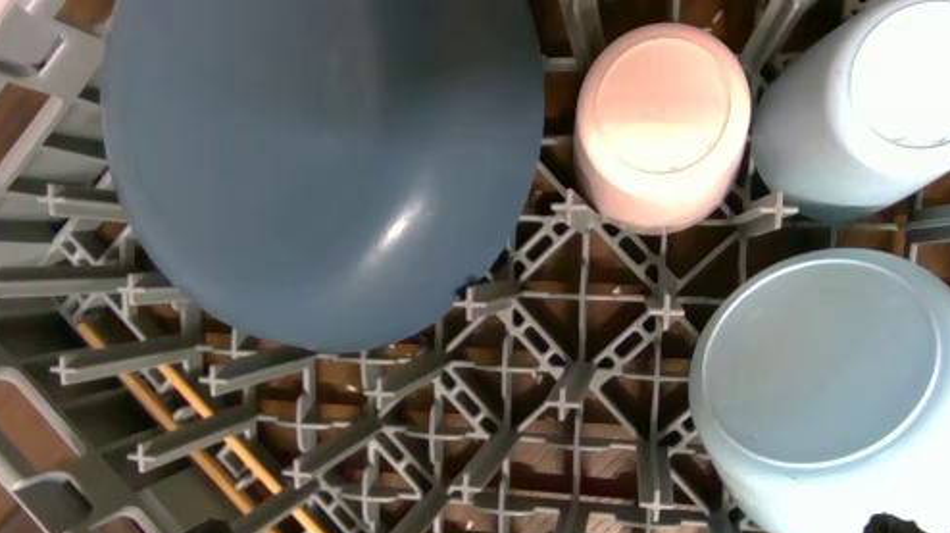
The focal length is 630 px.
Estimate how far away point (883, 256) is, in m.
0.224
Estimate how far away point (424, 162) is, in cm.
21.6
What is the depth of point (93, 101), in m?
0.308
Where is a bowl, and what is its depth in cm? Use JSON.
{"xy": [322, 126], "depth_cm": 22.0}
